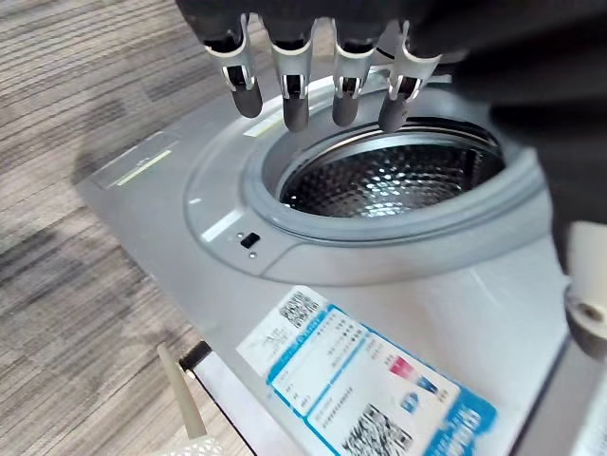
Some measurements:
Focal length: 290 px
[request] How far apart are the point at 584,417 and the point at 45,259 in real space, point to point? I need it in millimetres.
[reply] It comes to 689 millimetres.
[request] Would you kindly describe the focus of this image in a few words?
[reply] Slightly soft and blurry
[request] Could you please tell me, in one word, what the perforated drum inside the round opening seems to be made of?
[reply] Metal
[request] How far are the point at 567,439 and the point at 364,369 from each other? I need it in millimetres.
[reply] Straight line: 78 millimetres.
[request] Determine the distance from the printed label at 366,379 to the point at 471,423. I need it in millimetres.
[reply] Roughly 45 millimetres in a straight line.
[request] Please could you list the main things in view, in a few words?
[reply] Washing machine, robot fingers, stickers, wood-look floor
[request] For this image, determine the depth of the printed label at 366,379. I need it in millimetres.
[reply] Estimated at 138 millimetres.
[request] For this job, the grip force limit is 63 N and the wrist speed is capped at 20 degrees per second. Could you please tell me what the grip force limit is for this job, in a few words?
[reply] 63 N
